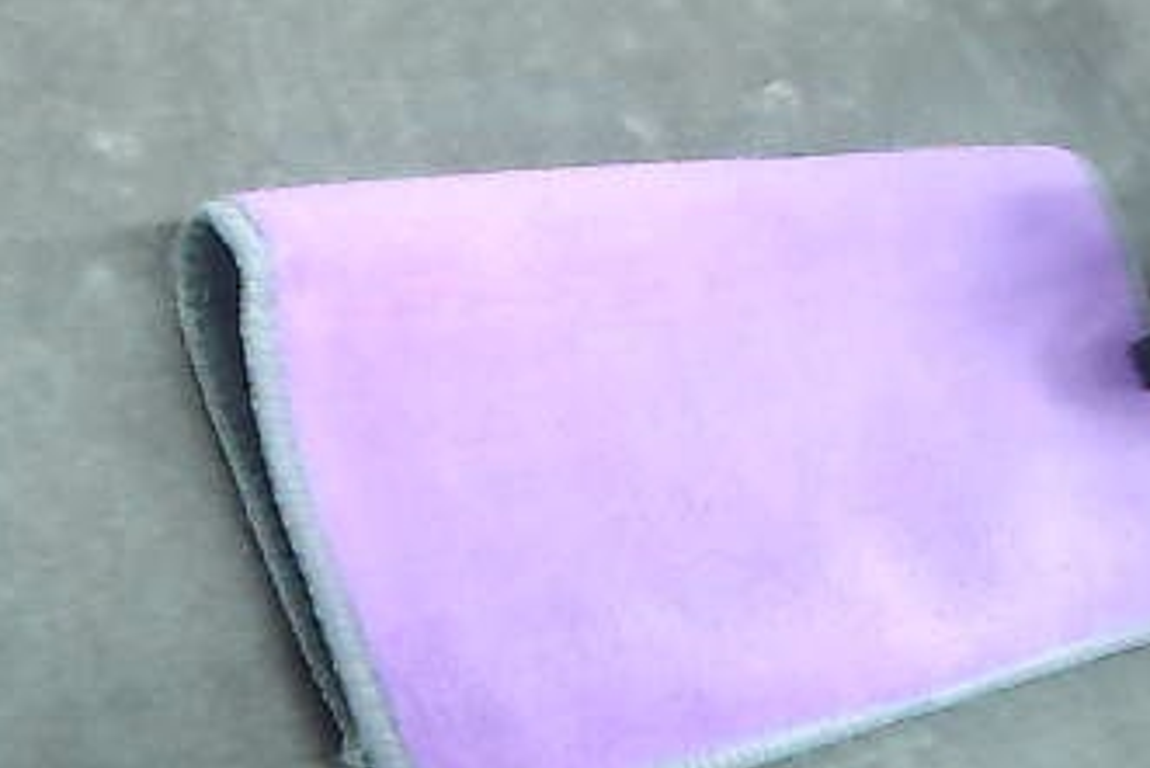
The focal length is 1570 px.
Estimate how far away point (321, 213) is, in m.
0.295
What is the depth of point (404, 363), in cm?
29.5
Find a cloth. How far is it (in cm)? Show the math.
Location: (731, 460)
Edges: (620, 164), (803, 747)
Size in the image = √((803 - 620)² + (747 - 164)²) = 611 px
Physical size ≈ 12.8 cm
Distance from the camera = focal length × physical size / size in the image = 1570 × 12.8 / 611 = 32.9 cm
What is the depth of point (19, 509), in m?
0.270
